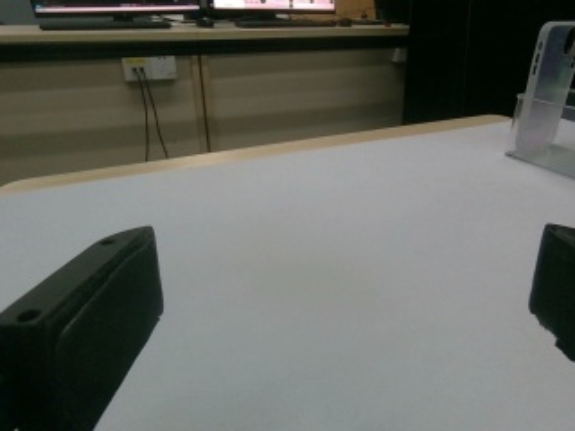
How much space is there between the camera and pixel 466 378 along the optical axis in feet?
0.624

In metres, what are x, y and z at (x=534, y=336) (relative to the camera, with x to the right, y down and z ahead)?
(0.139, 0.069, 0.212)

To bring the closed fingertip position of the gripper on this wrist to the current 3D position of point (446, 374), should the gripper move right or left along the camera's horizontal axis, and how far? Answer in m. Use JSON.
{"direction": "right", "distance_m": 0.065}

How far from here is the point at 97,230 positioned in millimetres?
319

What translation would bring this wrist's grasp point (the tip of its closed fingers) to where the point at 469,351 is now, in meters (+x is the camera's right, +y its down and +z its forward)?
(0.083, 0.066, 0.092)

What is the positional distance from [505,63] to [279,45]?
2.642 feet

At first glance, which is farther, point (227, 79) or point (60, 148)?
point (227, 79)

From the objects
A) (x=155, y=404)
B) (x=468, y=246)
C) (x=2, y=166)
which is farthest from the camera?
(x=2, y=166)

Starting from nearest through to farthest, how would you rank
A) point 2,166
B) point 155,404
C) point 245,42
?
point 155,404 → point 2,166 → point 245,42

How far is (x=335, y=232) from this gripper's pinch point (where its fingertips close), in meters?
0.202

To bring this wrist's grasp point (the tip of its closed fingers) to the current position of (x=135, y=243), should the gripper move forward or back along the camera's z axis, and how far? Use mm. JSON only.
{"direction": "back", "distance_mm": 29}

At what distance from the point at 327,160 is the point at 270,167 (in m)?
0.070

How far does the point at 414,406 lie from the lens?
6.99 inches

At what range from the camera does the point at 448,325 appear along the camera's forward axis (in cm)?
22.2

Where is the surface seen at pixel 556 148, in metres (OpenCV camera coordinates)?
(0.293, -0.074, 0.410)

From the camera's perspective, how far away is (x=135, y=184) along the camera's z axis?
15.56 inches

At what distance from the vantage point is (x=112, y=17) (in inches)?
60.90

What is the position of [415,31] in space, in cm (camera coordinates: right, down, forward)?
(44.5, -63.7, 132.4)

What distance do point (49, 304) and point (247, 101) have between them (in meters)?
1.580

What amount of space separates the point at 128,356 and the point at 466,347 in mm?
188

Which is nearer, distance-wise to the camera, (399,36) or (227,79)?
(227,79)

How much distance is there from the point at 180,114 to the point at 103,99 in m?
0.259

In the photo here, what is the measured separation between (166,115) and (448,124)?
1077 mm

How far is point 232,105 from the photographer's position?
5.071 ft

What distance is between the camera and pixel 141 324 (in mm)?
83

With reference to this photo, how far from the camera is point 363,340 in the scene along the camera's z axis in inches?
8.40
